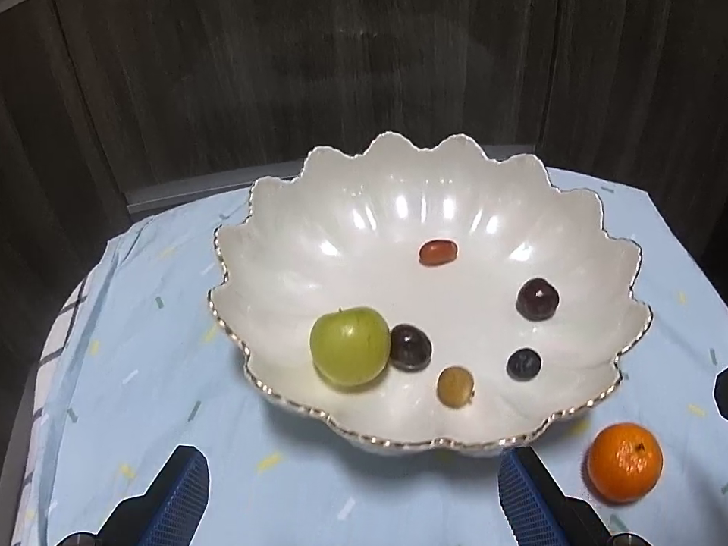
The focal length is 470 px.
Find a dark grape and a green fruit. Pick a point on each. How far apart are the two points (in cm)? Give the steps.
Dark grape: at (411, 350), depth ≈ 28.4 cm
Green fruit: at (348, 343), depth ≈ 26.3 cm
Difference across the image ≈ 3.9 cm
Depth difference = 28.4 − 26.3 = 2.1 cm
Straight-line distance = √(difference across the image² + depth difference²) = √(3.9² + 2.1²) = 4.4 cm
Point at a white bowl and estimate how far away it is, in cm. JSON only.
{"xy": [335, 237], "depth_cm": 36.5}
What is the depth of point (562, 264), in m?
0.326
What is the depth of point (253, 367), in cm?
23.7
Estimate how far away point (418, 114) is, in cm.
53.8
